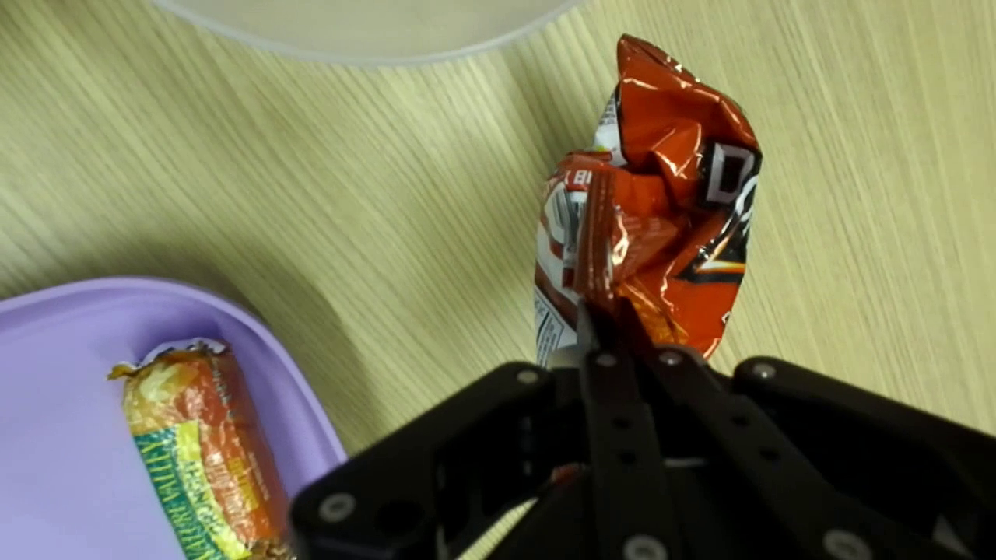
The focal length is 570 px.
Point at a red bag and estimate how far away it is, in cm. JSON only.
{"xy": [661, 178], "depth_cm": 16.4}
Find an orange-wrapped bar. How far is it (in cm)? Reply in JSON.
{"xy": [206, 452], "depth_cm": 22.4}
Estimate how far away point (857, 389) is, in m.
0.12
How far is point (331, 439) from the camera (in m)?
0.25
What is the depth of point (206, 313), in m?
0.23
